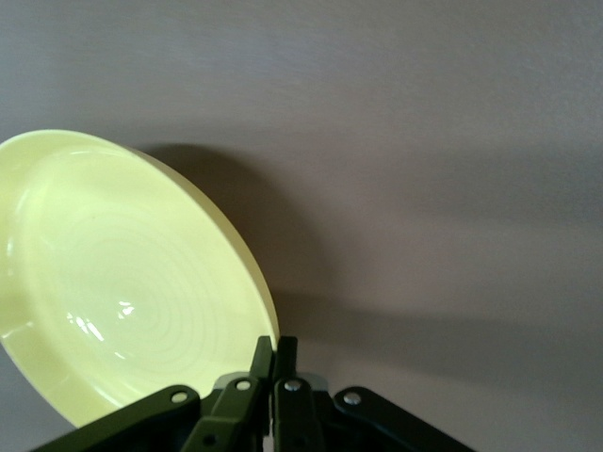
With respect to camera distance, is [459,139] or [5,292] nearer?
[459,139]

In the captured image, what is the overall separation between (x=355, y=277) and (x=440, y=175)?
0.063 metres

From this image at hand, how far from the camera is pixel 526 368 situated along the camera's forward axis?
17.6 centimetres

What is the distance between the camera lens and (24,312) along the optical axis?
0.209 metres

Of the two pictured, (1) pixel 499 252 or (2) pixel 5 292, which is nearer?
(1) pixel 499 252

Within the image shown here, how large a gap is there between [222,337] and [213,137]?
3.93 inches

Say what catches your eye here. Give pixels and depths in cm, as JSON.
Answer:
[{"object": "yellow plate", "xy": [122, 282], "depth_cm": 19.3}]

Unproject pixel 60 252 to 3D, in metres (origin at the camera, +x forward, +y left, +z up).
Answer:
(0.197, 0.132, -0.014)

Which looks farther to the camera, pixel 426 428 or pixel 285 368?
pixel 285 368

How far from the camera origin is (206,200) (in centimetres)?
14.9

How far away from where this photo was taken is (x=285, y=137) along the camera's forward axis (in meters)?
0.170

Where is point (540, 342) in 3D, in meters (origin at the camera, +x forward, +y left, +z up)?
(0.170, -0.111, -0.054)

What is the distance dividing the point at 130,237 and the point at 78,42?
0.332ft

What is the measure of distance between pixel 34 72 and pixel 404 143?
19.6 centimetres

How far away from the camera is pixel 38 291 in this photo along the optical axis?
20.9cm

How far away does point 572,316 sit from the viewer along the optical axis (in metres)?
0.163

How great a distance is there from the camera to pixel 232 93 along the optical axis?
17.0 cm

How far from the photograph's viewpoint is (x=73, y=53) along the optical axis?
18.3cm
